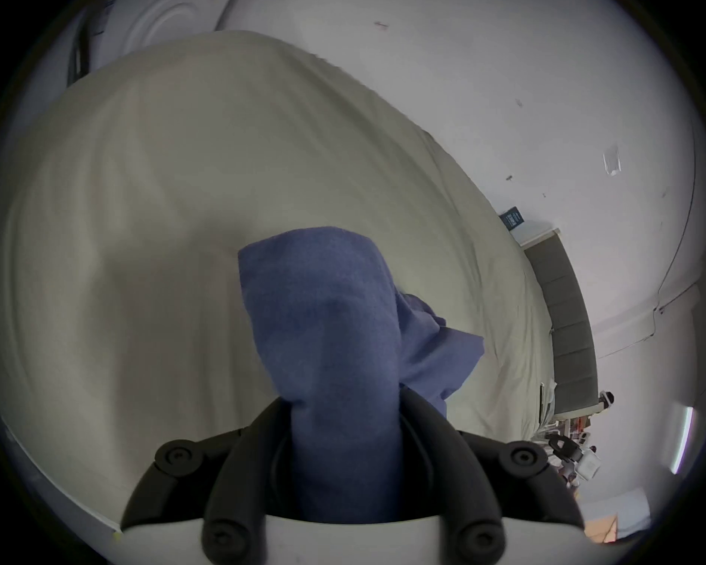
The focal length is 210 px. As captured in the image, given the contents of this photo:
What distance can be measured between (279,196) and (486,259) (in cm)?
49.4

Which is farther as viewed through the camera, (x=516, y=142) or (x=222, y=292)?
(x=516, y=142)

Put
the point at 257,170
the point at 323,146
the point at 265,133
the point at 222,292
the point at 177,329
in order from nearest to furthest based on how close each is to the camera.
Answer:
the point at 177,329, the point at 222,292, the point at 257,170, the point at 265,133, the point at 323,146

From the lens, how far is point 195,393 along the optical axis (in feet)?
0.30

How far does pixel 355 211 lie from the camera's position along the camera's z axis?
0.753 feet

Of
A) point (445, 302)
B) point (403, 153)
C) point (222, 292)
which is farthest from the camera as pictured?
point (403, 153)

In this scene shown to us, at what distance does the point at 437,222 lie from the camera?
13.66 inches

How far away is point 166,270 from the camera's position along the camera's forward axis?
4.10 inches

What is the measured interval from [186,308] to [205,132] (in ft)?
0.60

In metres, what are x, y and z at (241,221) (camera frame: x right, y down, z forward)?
(-0.088, -0.048, 0.149)

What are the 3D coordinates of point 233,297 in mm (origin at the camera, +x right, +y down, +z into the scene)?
(-80, 10, 129)

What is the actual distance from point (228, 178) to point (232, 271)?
0.09m

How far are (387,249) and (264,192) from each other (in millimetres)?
144

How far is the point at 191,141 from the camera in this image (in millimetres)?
137

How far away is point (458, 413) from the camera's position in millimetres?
224

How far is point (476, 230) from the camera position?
50.0 cm

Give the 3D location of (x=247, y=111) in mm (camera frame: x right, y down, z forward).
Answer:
(-132, -214, 187)

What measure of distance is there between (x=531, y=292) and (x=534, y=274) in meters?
0.34

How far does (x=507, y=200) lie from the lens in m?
1.02

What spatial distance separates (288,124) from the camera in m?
0.22

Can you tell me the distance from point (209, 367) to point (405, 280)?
0.686 feet

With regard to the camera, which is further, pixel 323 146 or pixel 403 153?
pixel 403 153
